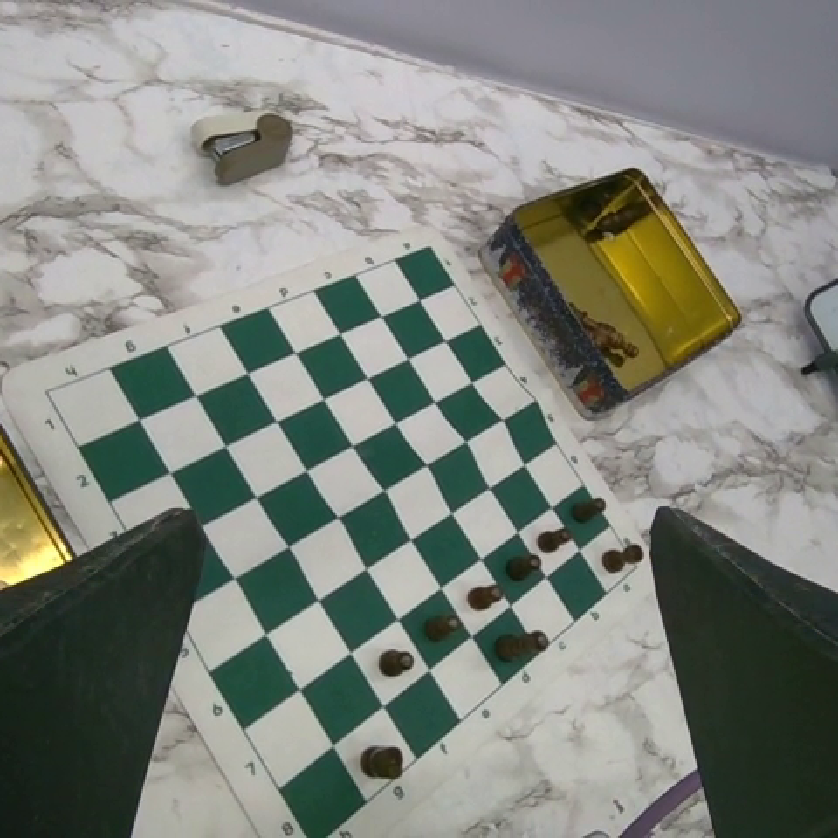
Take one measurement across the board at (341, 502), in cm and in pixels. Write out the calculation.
Physical span ~ 33.3 cm
Edge pixels: (220, 299), (484, 743)
Span in the image = sqrt((484 - 220)**2 + (743 - 299)**2) = 517 px
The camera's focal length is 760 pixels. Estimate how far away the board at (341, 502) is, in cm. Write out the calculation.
Distance = focal length * physical span / span in the image = 760 * 33.3 / 517 = 49.0 cm
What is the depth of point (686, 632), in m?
0.127
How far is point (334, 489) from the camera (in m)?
0.487
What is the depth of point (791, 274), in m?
0.806
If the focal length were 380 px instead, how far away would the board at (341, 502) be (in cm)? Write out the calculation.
Distance = focal length * physical span / span in the image = 380 * 33.3 / 517 = 24.5 cm
